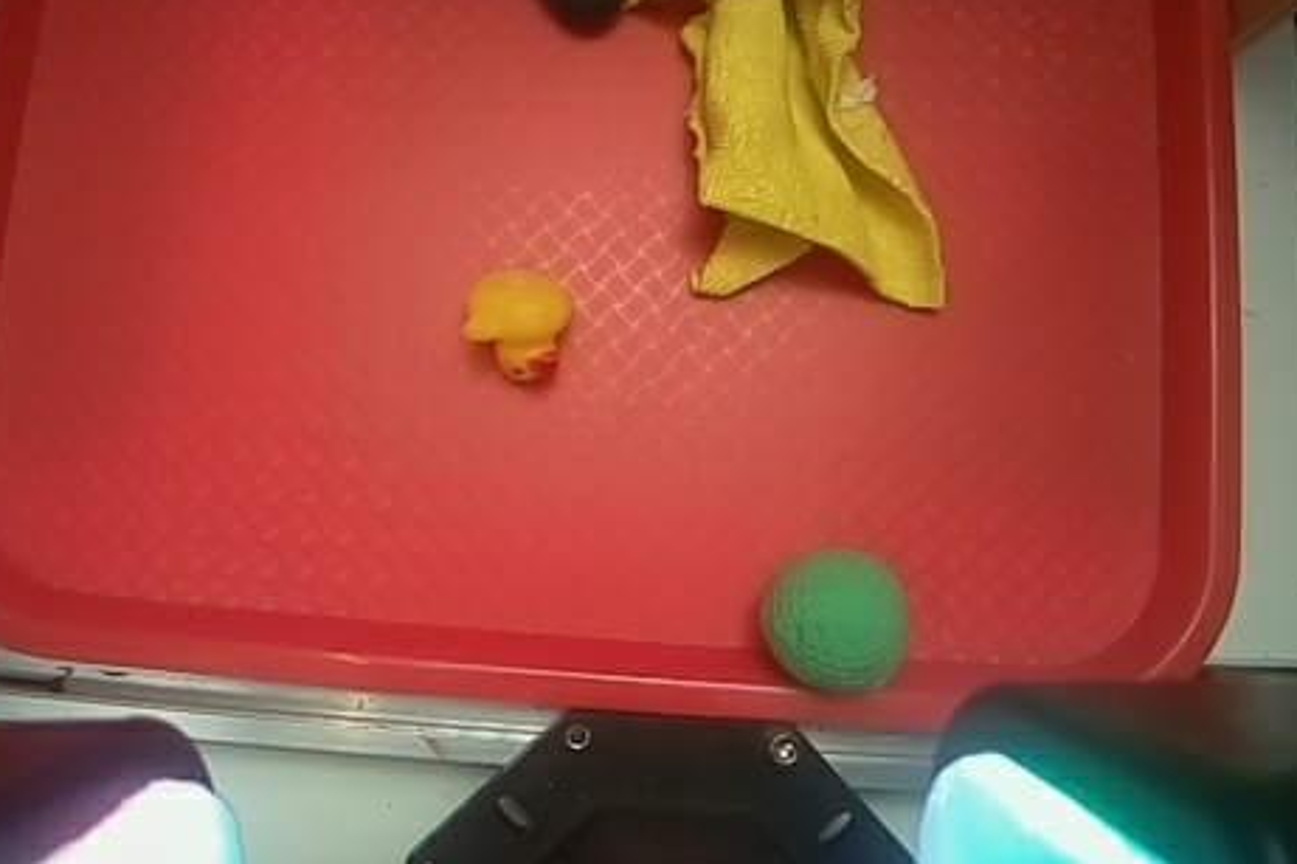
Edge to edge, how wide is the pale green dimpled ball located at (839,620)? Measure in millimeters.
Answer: 41
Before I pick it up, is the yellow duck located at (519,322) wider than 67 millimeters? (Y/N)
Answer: N
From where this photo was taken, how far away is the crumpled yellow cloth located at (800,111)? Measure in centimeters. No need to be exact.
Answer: 29
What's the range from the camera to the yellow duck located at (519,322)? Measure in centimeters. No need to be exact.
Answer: 28
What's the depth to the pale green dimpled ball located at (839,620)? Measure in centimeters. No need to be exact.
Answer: 26
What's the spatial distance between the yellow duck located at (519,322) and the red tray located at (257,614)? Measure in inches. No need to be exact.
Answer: 5
